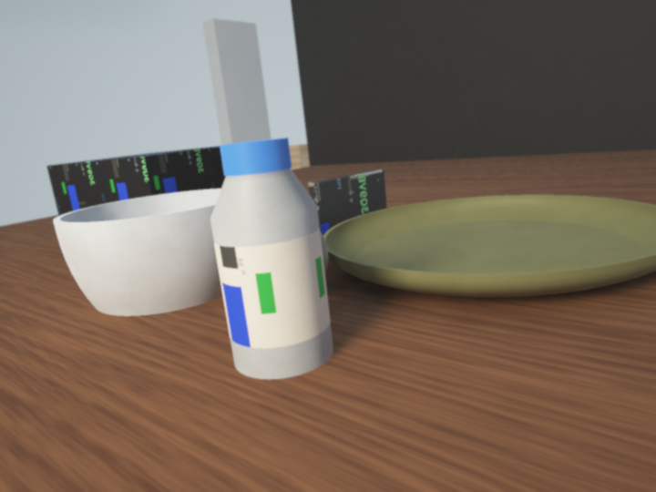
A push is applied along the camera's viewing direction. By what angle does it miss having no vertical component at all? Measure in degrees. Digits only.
14
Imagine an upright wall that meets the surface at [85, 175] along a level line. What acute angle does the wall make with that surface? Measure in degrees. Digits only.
0
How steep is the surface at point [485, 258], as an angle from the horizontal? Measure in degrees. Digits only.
0
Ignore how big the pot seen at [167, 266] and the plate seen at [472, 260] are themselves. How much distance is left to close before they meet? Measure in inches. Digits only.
2.0
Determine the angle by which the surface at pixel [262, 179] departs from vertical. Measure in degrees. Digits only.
29
